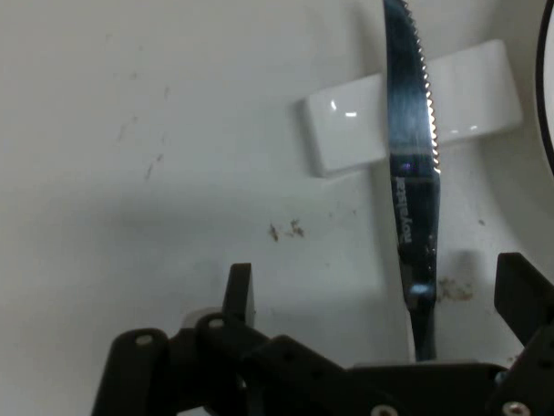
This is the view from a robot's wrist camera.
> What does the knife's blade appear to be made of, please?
Shiny metal, likely steel
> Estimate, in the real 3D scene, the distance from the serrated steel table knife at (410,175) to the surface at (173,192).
The segment joining the serrated steel table knife at (410,175) and the surface at (173,192) has a length of 0.09 meters.
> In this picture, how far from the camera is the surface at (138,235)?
The distance from the camera to the surface at (138,235) is 0.22 meters.
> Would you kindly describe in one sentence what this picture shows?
A serrated table knife rests across a small white block on a pale, slightly marked surface, with black gripper parts along the bottom and part of a dark-rimmed white object at the right edge.
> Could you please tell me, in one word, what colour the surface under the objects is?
White
